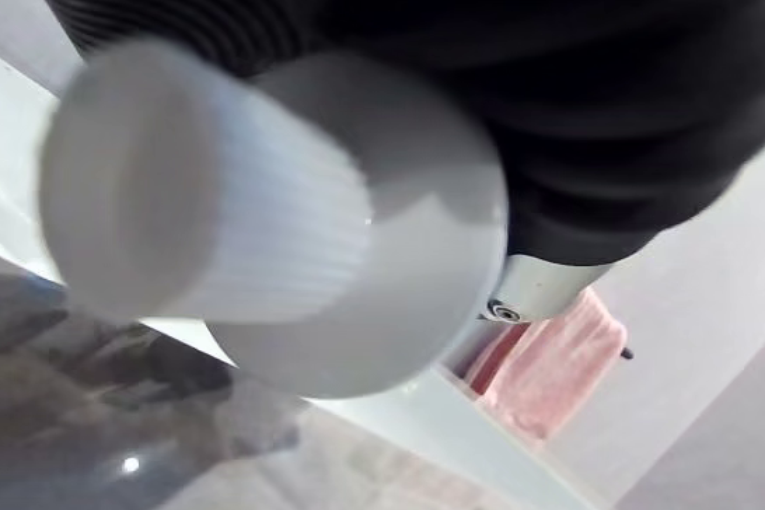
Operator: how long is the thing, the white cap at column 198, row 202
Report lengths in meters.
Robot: I make the white cap at column 198, row 202 about 0.06 m.
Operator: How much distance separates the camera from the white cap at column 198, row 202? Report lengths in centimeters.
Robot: It's about 7 cm away.
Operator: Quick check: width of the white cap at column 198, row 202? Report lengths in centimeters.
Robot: 4 cm or so.
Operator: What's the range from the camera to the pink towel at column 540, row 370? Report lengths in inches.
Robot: Its depth is about 29 in.
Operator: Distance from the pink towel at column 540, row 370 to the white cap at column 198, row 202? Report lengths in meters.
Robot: Just about 0.80 m.
